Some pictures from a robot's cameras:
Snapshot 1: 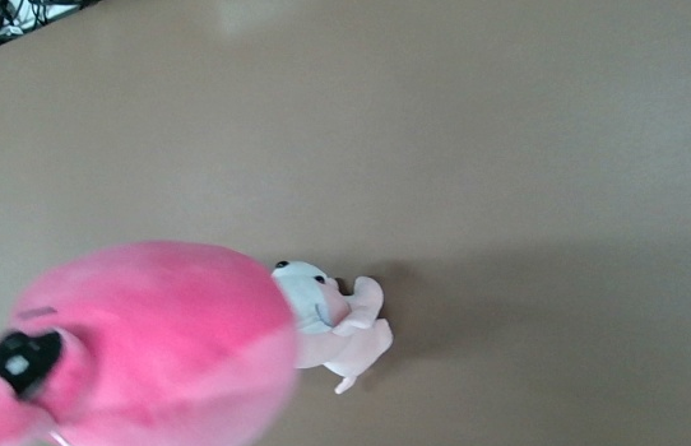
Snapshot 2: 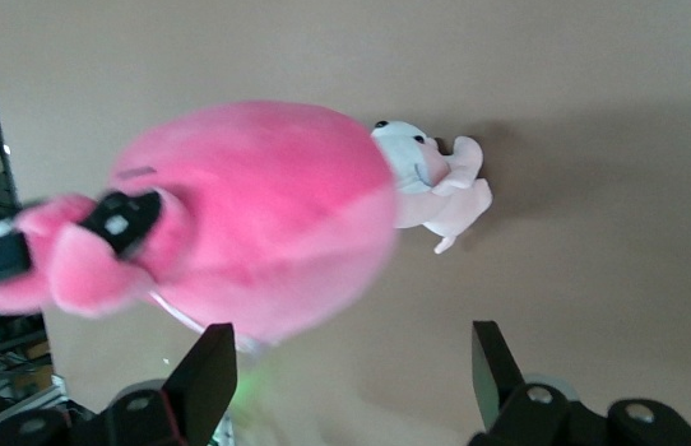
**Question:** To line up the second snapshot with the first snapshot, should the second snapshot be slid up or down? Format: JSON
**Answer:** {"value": "down"}

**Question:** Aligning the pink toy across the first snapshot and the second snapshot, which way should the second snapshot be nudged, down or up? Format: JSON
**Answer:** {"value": "down"}

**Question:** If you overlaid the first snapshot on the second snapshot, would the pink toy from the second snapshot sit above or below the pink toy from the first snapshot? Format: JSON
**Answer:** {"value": "above"}

